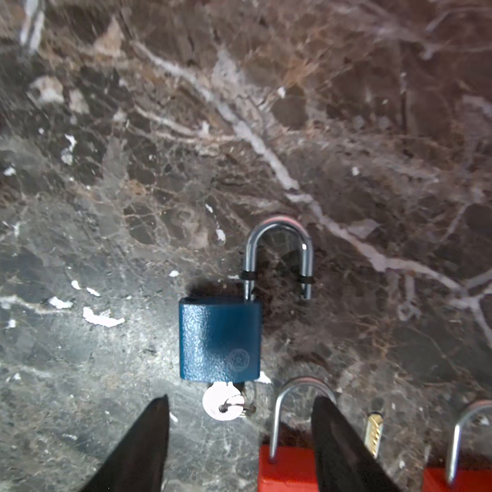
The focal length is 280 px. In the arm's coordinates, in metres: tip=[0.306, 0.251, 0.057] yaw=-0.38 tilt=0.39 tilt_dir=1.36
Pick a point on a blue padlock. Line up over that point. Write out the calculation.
Blue padlock: at (218, 338)
Spot straight below the gripper: (240, 367)
Offset right in the picture ≈ -0.009 m
Offset up in the picture ≈ 0.012 m
Picture right, in the arm's axes = (cos(yaw), sin(yaw)) = (cos(-0.38), sin(-0.38)) = (0.929, -0.371)
Picture up, in the arm's axes = (-sin(yaw), cos(yaw)) = (0.371, 0.929)
Move = offset right × picture right + offset up × picture up = -0.009 × (0.929, -0.371) + 0.012 × (0.371, 0.929) = (-0.004, 0.014) m
New position = tip + move = (0.306, 0.251) + (-0.004, 0.014) = (0.302, 0.265) m
Distance to move = √((-0.004)² + 0.014²) = 0.015 m
Lined up to begin with (within 0.02 m)? 0.015 < 0.02, so yes
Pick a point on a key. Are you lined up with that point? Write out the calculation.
Key: at (224, 404)
Spot straight below the gripper: (240, 367)
Offset right in the picture ≈ -0.009 m
Offset up in the picture ≈ -0.022 m
Picture right, in the arm's axes = (cos(yaw), sin(yaw)) = (cos(-0.38), sin(-0.38)) = (0.929, -0.371)
Picture up, in the arm's axes = (-sin(yaw), cos(yaw)) = (0.371, 0.929)
Move = offset right × picture right + offset up × picture up = -0.009 × (0.929, -0.371) + (-0.022) × (0.371, 0.929) = (-0.017, -0.017) m
New position = tip + move = (0.306, 0.251) + (-0.017, -0.017) = (0.289, 0.234) m
Distance to move = √((-0.017)² + (-0.017)²) = 0.024 m
Lined up (within 0.02 m)? 0.024 ≥ 0.02, so no
